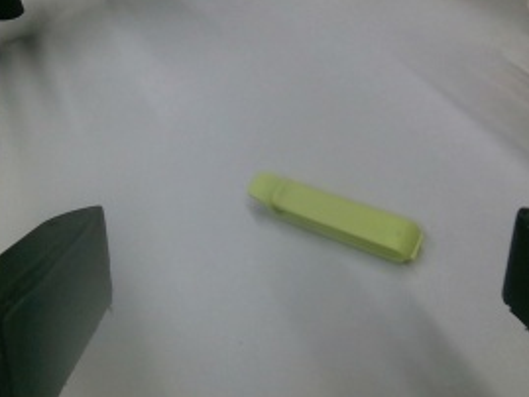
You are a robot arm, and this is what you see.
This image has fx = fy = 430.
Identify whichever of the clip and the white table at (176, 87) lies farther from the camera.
white table
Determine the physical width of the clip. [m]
0.015
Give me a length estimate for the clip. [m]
0.068
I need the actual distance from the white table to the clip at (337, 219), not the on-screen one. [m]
0.134
